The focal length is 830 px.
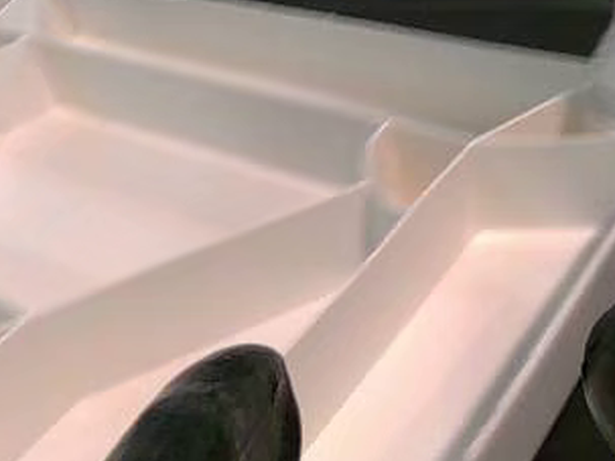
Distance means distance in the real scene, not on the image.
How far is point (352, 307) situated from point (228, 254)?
0.04 m

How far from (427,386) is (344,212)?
0.212 feet

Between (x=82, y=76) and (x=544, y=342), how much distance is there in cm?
22.8

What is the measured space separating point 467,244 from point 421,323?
0.101 feet

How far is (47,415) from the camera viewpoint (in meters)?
0.20

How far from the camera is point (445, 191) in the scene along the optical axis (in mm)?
217

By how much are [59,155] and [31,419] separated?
14.1cm

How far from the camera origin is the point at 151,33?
1.136 ft

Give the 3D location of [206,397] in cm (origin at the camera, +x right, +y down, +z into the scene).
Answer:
(-1.0, 1.6, 8.1)

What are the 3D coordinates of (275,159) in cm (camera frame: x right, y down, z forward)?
(-1.1, -2.4, 28.6)

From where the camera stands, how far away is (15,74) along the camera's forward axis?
1.106ft

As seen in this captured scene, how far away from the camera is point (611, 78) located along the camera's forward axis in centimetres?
23.0

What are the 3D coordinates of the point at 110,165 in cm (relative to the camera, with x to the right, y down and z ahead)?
(-7.2, -2.4, 31.0)

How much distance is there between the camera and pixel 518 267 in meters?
0.22

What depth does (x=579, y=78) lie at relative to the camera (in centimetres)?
24.2

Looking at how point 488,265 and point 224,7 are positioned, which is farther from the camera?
point 224,7

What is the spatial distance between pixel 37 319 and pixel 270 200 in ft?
0.32

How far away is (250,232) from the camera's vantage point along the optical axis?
22.2 centimetres

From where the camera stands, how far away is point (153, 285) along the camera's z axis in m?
0.21
